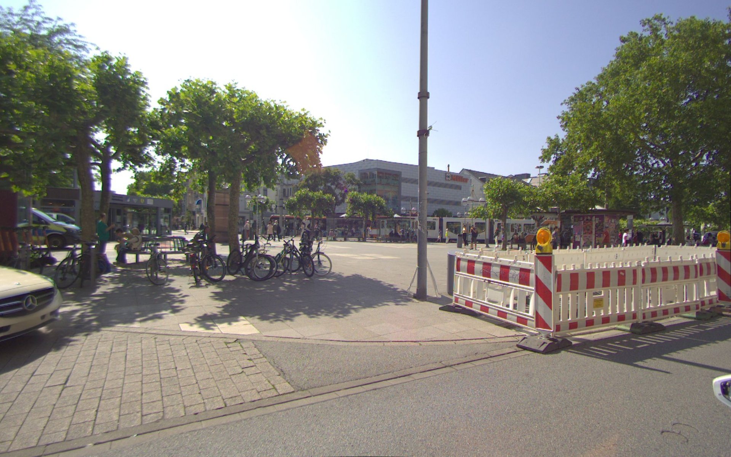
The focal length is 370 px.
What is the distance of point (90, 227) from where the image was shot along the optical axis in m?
10.5

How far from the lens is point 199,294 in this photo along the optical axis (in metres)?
7.61

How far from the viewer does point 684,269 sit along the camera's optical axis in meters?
7.19

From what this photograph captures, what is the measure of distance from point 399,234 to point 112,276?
34.5 meters

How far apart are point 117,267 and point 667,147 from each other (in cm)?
3666

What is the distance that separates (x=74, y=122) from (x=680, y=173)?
34.6 m

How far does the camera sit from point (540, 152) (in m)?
35.1

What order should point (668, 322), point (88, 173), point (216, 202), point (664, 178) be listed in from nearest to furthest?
point (668, 322), point (88, 173), point (216, 202), point (664, 178)

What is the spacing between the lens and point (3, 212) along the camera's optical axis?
1187 cm

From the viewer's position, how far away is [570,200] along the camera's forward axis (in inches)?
842

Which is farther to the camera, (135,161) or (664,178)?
(664,178)

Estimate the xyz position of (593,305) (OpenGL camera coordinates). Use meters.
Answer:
(3.51, -1.12, -5.85)

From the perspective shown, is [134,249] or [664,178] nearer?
[134,249]

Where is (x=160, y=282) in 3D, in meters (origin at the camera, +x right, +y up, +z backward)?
(-5.06, -1.20, -9.11)

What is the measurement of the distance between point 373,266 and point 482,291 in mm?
6638

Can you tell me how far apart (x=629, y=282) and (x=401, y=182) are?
73.8 metres

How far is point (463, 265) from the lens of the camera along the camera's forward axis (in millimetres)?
6998

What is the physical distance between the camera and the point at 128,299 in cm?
712

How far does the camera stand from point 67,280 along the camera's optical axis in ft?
26.9

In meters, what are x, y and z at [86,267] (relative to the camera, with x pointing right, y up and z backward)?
(-6.35, -0.79, -8.45)

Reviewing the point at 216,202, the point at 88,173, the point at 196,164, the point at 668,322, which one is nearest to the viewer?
the point at 668,322

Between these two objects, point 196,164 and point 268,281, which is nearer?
point 268,281

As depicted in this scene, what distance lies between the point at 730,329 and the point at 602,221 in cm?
1689
